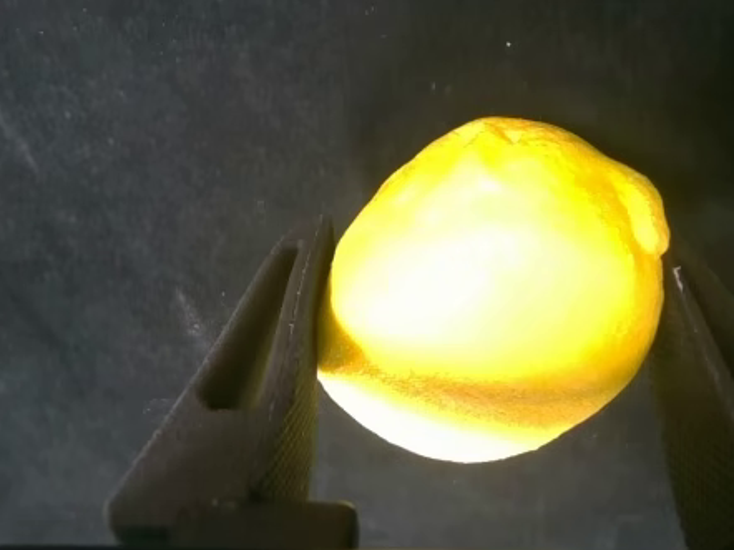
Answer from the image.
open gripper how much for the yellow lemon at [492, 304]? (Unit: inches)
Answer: Around 2.4 inches, I'd say.
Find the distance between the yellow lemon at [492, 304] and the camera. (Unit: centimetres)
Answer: It's about 9.4 centimetres away.
